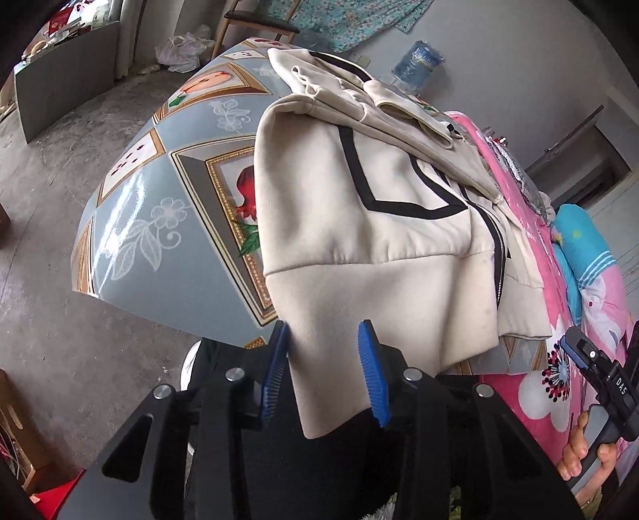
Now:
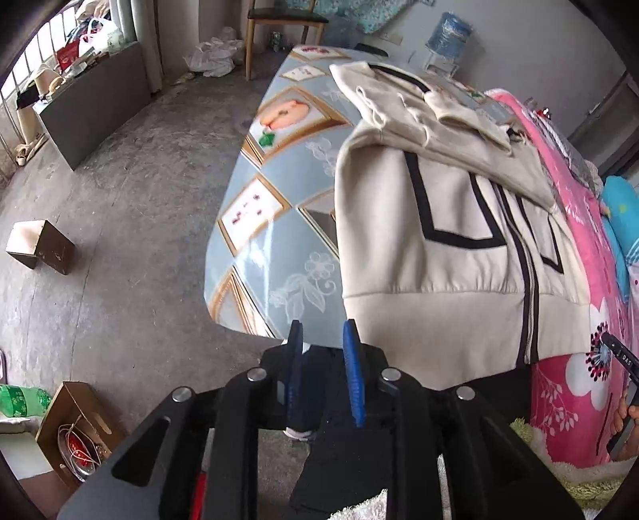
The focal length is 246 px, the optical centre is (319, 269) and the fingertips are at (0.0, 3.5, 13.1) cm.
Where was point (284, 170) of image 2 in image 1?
[176, 123]
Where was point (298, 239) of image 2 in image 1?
[157, 184]
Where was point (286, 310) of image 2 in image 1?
[113, 261]
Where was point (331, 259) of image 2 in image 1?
[185, 206]
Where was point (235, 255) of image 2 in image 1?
[98, 205]
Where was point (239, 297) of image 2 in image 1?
[84, 251]
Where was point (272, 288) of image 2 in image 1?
[111, 236]
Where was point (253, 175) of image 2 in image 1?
[148, 130]
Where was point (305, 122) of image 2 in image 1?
[220, 86]
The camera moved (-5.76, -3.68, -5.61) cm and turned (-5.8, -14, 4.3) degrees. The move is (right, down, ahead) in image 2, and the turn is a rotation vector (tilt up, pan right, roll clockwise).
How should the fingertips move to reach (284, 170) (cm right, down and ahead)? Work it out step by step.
Same point in image 1: (176, 123)
Lens distortion: too large to triangulate
Depth ≈ 22.5 cm
Right of the camera ≈ -3.4 cm
Down from the camera ≈ -9.7 cm
Offset = (right, down, depth) - fingertips = (-3.4, -9.7, 22.5) - (0.0, 3.5, 13.1) = (-3.4, -13.2, 9.4) cm
If I closed now, would that point be between the fingertips? no
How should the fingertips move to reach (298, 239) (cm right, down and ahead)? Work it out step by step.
Same point in image 1: (157, 184)
Lens distortion: too large to triangulate
Depth ≈ 19.5 cm
Right of the camera = (x - centre x) × depth / focal length = (298 - 319) × 19.5 / 246 = -1.7 cm
Down from the camera = (y - centre y) × depth / focal length = (239 - 269) × 19.5 / 246 = -2.4 cm
Offset = (right, down, depth) - fingertips = (-1.7, -2.4, 19.5) - (0.0, 3.5, 13.1) = (-1.7, -5.9, 6.4) cm
If I closed now, would that point be between the fingertips? no
